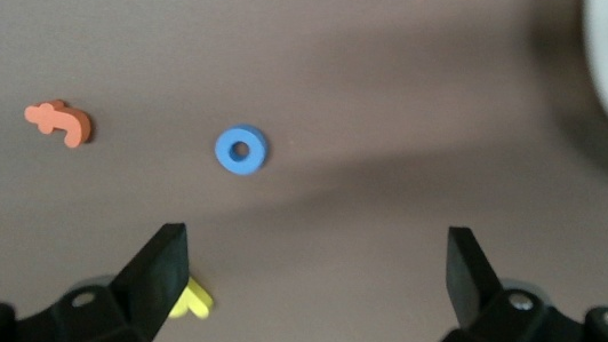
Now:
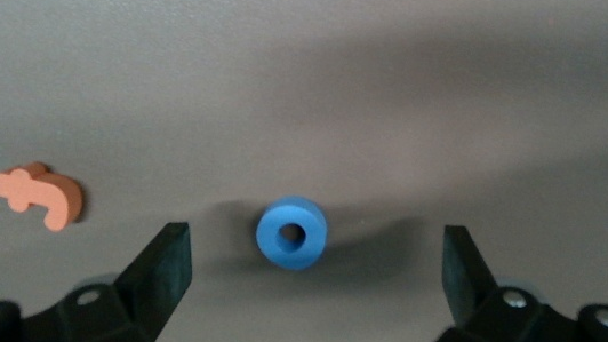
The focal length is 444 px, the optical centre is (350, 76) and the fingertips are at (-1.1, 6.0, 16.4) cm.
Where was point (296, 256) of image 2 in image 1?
[242, 165]
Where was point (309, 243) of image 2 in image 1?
[251, 156]
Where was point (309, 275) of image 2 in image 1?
[253, 180]
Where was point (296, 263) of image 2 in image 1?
[242, 169]
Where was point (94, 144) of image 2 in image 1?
[99, 86]
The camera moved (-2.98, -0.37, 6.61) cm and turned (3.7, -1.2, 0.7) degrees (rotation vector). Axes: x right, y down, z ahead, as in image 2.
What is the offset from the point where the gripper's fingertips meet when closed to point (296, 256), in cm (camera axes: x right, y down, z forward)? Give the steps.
In image 1: (242, 165)
Lens distortion: small
Corrected for the turn = (242, 165) rotated by (-3.7, 1.2, -0.7) degrees = (252, 196)
Parallax in y = 196 - 256 = -60 px
Pixels from centre = 196 - 76 = 120 px
Depth = (focal length * move down - pixels from centre * move ahead) / parallax = (444 * (-0.37) - 120 * 6.61) / (-60) = (-164.28 - 793.2) / (-60) = -957.48 / (-60) = 16.0 cm
Right of the camera = (x - centre x) * depth / focal length = (296 - 350) * 16.0 / 444 = -1.9 cm
Down from the camera = (y - centre y) * depth / focal length = (256 - 76) * 16.0 / 444 = 6.5 cm
Offset = (right, down, depth) - fingertips = (-1.9, 6.5, 16.0) - (-1.1, 6.0, 16.4) = (-0.8, 0.5, -0.4) cm
Between the fingers? yes
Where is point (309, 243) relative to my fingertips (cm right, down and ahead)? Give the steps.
In image 1: (251, 156)
Lens distortion: small
Corrected for the turn = (251, 156) rotated by (-3.7, 1.2, -0.7) degrees = (261, 187)
Parallax in y = 187 - 243 = -56 px
Pixels from centre = 187 - 76 = 111 px
Depth = (focal length * move down - pixels from centre * move ahead) / parallax = (444 * (-0.37) - 111 * 6.61) / (-56) = (-164.28 - 733.71) / (-56) = -897.99 / (-56) = 16.0 cm
Right of the camera = (x - centre x) * depth / focal length = (309 - 350) * 16.0 / 444 = -1.5 cm
Down from the camera = (y - centre y) * depth / focal length = (243 - 76) * 16.0 / 444 = 6.0 cm
Offset = (right, down, depth) - fingertips = (-1.5, 6.0, 16.0) - (-1.1, 6.0, 16.4) = (-0.4, 0.0, -0.4) cm
Between the fingers? yes
